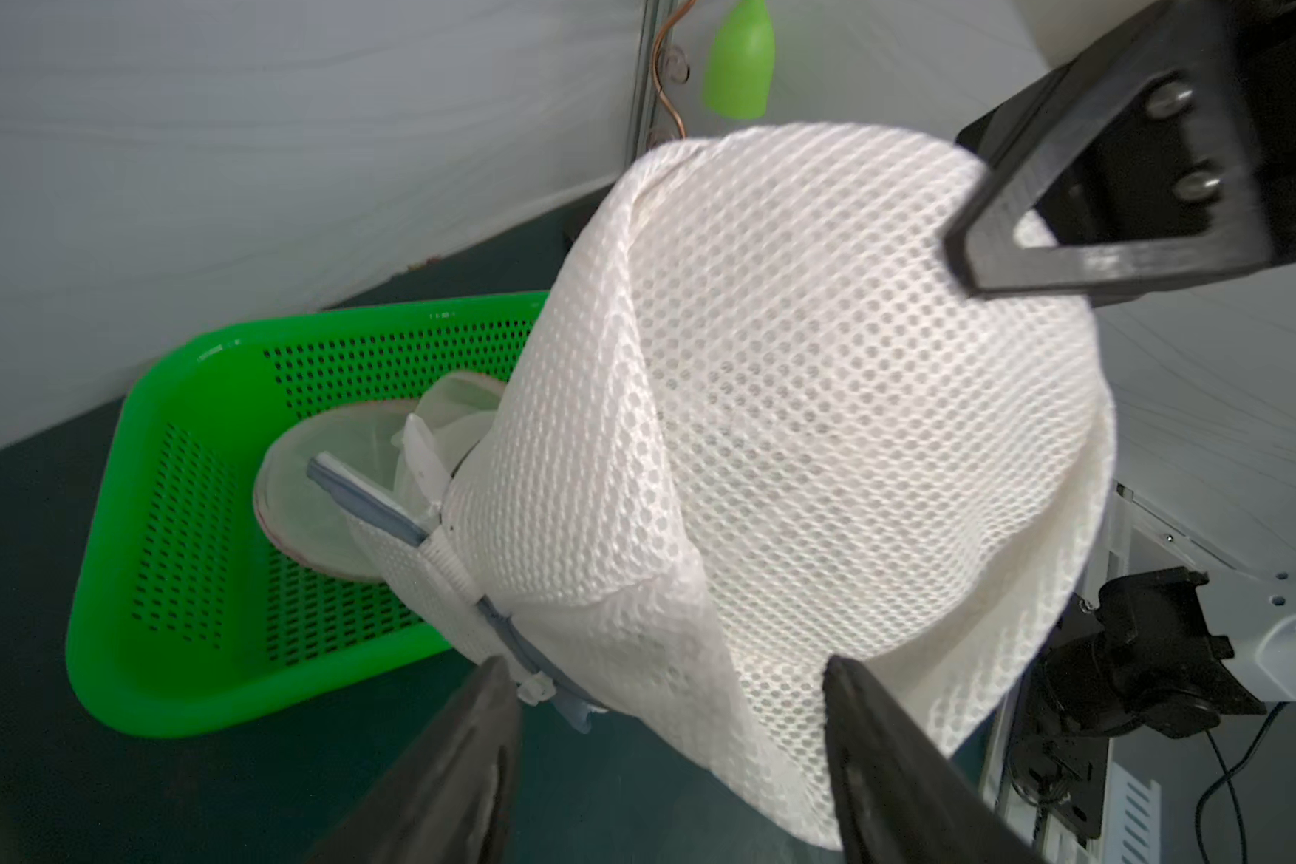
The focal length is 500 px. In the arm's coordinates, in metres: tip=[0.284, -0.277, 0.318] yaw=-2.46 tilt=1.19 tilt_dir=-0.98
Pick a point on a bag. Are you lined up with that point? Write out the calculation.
Bag: at (816, 438)
Where the gripper would land if it went straight down: (663, 699)
Error right in the image ≈ 0.025 m
Error up in the image ≈ 0.039 m
Image right, in the arm's axes = (cos(yaw), sin(yaw)) = (cos(-2.46), sin(-2.46)) = (-0.777, -0.630)
Image up, in the arm's axes = (-sin(yaw), cos(yaw)) = (0.630, -0.777)
Move = error right × image right + error up × image up = 0.025 × (-0.777, -0.630) + 0.039 × (0.630, -0.777) = (0.005, -0.046) m
Goal = tip + move = (0.284, -0.277) + (0.005, -0.046) = (0.289, -0.323) m
Distance to move = √(0.005² + (-0.046)²) = 0.046 m
Lined up (within 0.02 m)? 0.046 ≥ 0.02, so no
